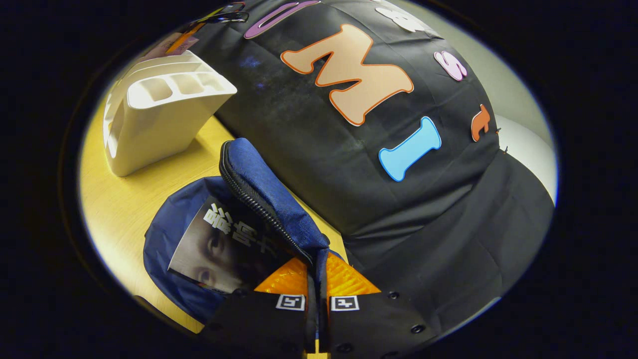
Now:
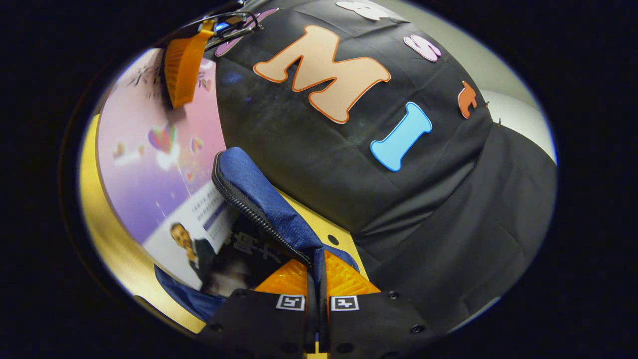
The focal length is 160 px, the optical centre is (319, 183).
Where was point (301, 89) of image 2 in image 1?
[324, 85]
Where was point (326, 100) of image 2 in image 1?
[346, 100]
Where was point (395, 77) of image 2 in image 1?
[417, 89]
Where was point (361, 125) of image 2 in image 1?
[374, 131]
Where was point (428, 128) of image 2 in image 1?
[437, 145]
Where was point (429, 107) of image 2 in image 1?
[442, 124]
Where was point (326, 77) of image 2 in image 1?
[351, 77]
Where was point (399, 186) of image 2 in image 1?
[398, 196]
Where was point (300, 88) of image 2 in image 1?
[323, 83]
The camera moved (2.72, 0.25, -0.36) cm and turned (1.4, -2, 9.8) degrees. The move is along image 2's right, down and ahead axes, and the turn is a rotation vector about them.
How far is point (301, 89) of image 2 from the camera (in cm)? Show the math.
Match in image 1: (324, 85)
Lens distortion: too large to triangulate
Depth by eye ≈ 43.0 cm
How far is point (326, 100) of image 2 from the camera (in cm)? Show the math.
Match in image 1: (346, 100)
Lens distortion: too large to triangulate
Depth by eye ≈ 45.2 cm
